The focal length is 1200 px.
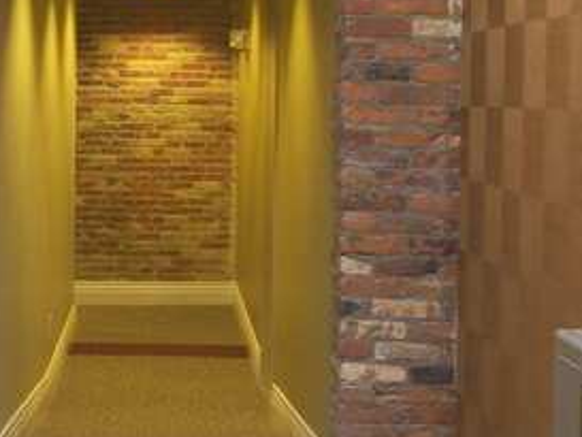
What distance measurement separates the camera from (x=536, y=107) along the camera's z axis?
3.29 meters

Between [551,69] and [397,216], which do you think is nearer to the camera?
[551,69]

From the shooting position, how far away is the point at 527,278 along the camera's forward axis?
340cm

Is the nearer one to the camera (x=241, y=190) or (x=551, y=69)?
(x=551, y=69)

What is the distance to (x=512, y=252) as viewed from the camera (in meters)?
3.52

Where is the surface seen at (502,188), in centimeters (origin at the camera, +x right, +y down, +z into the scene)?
(61, -9, 361)

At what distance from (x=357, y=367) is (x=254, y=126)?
14.5ft

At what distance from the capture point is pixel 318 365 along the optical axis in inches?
198

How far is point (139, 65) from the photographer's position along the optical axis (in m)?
10.3

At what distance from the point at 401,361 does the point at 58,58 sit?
14.3ft

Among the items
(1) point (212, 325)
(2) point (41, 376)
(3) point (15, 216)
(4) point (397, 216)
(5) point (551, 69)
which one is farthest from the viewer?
(1) point (212, 325)

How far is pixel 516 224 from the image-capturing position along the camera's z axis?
3477mm

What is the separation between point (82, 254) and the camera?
1029 cm

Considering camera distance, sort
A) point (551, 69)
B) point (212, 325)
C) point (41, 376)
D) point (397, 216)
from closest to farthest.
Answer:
point (551, 69) → point (397, 216) → point (41, 376) → point (212, 325)

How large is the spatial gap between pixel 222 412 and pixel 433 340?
7.81 feet

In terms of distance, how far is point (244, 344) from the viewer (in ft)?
27.6

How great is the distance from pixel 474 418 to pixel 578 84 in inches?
53.6

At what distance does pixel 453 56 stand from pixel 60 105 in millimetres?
4449

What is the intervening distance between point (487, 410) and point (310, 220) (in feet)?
5.77

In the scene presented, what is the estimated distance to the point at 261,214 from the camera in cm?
779

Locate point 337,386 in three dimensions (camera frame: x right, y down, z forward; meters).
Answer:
(0.16, 0.57, 4.17)

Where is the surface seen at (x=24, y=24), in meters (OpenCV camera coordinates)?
(-1.30, -0.95, 5.78)

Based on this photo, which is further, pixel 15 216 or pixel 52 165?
pixel 52 165
